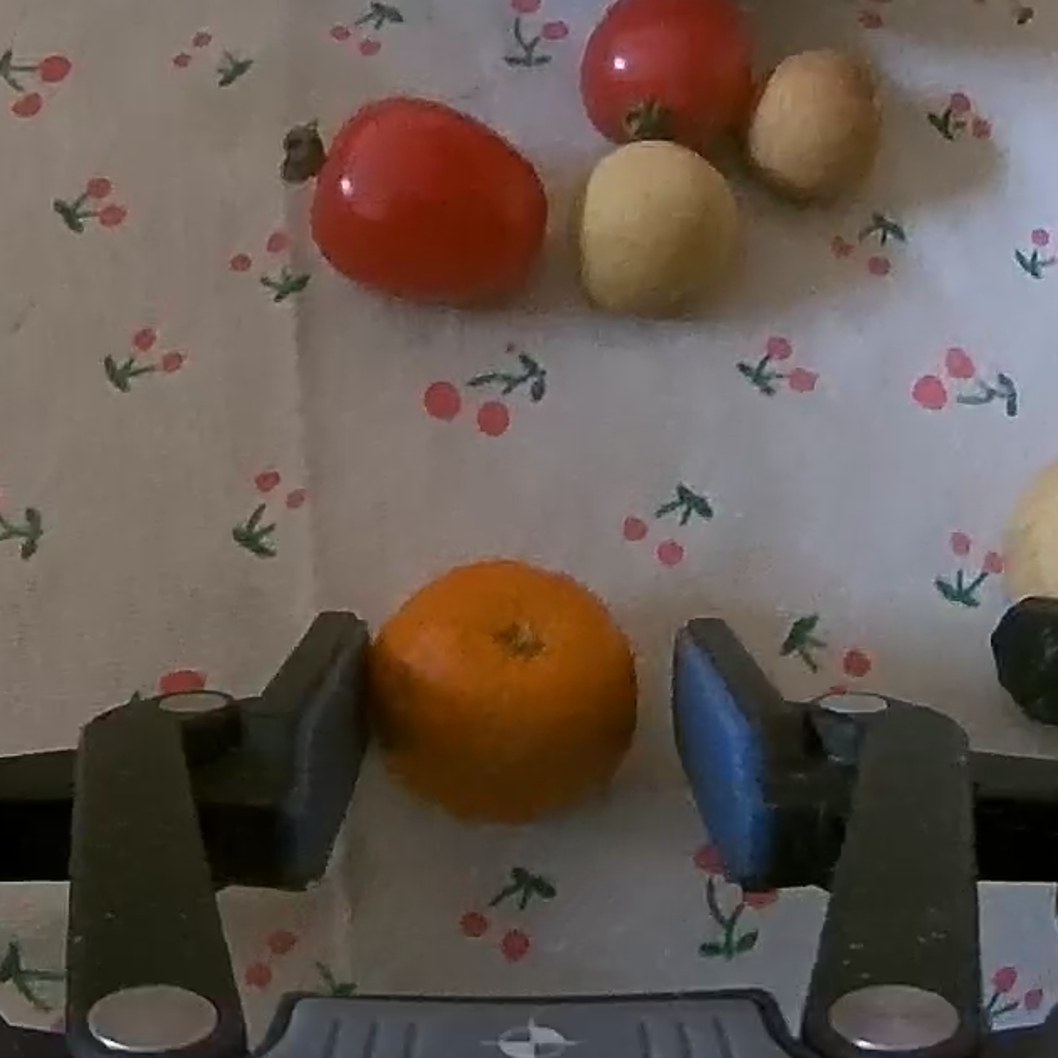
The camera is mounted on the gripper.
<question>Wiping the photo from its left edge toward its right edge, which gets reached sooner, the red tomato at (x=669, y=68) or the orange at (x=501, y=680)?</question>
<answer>The orange.</answer>
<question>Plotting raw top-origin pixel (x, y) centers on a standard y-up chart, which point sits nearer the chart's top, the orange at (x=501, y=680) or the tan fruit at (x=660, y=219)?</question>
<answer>The orange.</answer>
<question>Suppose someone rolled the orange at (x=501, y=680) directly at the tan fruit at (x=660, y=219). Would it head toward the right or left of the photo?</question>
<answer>Right.</answer>
